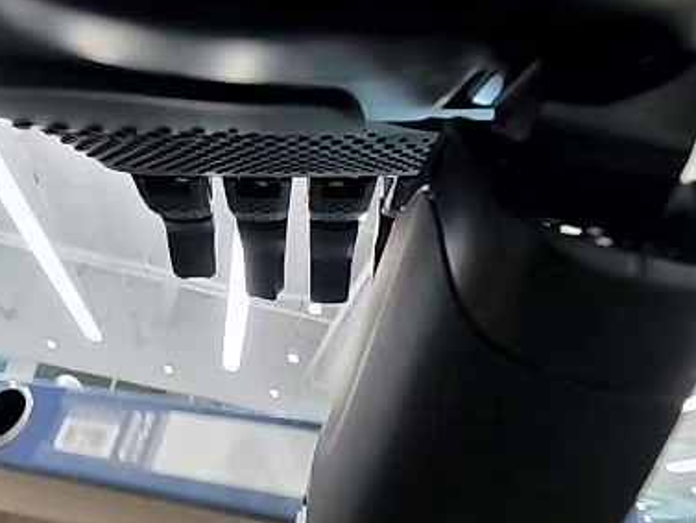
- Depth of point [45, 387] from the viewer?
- roughly 251mm
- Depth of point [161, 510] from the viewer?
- roughly 229mm
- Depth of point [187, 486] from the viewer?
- roughly 232mm
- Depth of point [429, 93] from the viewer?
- roughly 60mm
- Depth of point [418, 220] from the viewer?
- roughly 64mm
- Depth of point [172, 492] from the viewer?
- roughly 231mm
